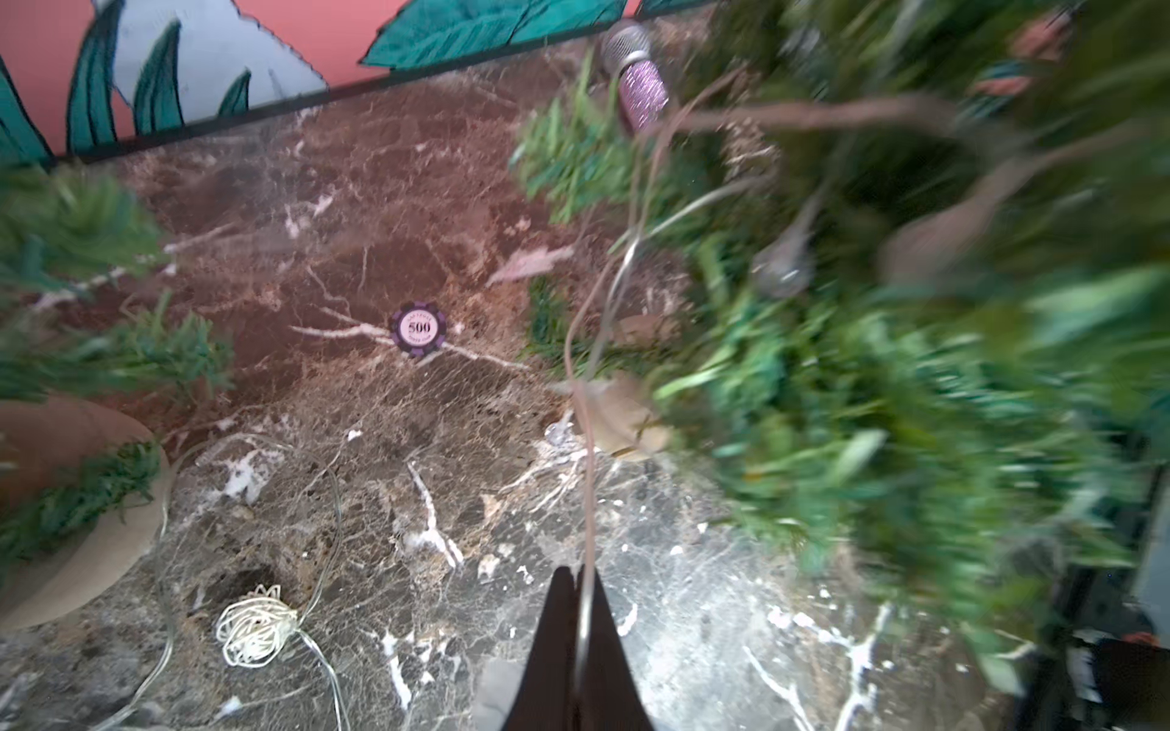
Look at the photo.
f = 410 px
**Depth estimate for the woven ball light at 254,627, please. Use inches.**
8.3in

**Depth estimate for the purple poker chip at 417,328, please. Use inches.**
12.1in

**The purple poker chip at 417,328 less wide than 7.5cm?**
yep

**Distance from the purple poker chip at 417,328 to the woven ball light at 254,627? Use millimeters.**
185mm

